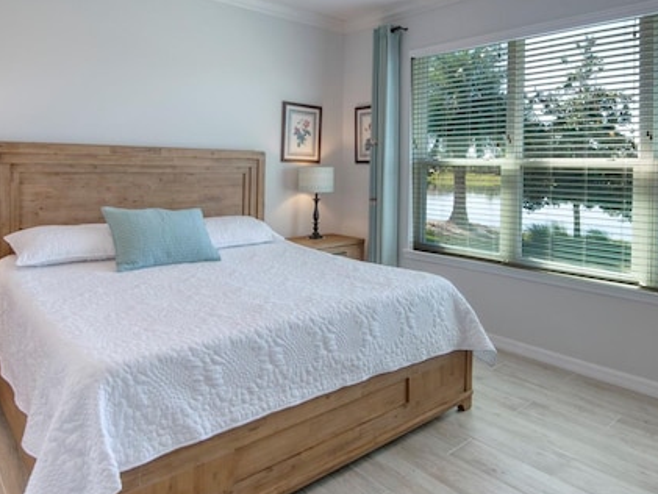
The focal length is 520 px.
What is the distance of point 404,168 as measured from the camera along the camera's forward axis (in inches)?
167

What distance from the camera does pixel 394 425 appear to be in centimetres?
242

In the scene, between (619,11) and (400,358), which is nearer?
(400,358)

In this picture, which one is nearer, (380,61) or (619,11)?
(619,11)

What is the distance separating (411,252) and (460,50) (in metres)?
1.60

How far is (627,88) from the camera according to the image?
2922 millimetres

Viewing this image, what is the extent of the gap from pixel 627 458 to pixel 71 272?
9.13 ft

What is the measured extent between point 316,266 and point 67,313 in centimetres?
133

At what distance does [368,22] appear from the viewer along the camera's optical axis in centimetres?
438

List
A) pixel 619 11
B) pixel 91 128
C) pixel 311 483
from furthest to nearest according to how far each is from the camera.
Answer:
1. pixel 91 128
2. pixel 619 11
3. pixel 311 483

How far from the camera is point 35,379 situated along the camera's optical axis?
6.09ft

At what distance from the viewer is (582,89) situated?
10.3 ft

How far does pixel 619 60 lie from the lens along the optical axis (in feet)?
9.67

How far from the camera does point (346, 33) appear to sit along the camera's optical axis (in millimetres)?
4625

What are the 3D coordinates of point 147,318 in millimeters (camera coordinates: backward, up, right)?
(-1999, -262, -675)

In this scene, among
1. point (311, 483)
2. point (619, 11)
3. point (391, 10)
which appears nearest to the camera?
point (311, 483)

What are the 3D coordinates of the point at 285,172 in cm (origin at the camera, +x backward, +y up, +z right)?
(-444, 64, -37)

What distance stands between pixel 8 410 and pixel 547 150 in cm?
330

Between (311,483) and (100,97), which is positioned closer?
(311,483)

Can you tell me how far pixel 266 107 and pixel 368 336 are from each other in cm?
262

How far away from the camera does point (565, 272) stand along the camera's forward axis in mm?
3345

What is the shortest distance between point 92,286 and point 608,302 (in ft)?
9.33

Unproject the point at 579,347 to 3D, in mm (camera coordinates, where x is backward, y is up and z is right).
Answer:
(-3271, -629, 1573)
